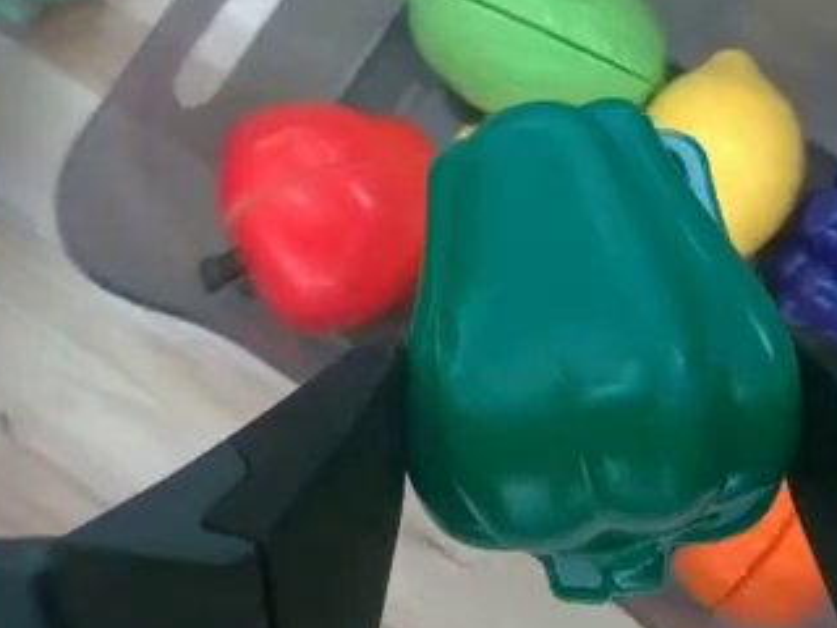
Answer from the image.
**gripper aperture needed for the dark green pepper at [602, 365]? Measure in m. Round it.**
roughly 0.04m

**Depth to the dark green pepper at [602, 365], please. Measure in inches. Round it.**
roughly 3in

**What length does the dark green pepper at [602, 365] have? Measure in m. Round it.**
roughly 0.06m

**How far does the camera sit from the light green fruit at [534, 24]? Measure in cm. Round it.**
roughly 21cm

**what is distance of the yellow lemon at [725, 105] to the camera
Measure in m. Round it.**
roughly 0.21m

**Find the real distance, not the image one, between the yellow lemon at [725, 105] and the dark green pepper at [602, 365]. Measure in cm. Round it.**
roughly 14cm

